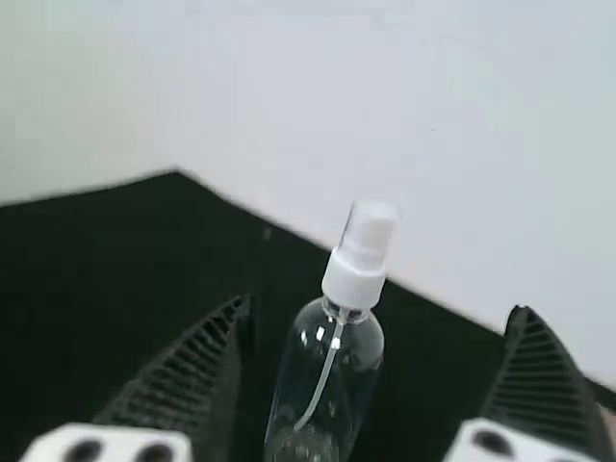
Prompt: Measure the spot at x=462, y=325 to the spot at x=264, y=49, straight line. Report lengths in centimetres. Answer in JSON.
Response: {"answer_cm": 30.7}

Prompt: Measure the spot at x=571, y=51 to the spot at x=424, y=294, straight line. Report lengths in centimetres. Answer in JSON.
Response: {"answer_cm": 21.8}

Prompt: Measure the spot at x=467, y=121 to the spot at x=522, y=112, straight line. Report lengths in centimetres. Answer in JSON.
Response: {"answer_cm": 3.8}

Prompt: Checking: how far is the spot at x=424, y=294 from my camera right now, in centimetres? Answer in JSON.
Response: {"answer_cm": 39.6}

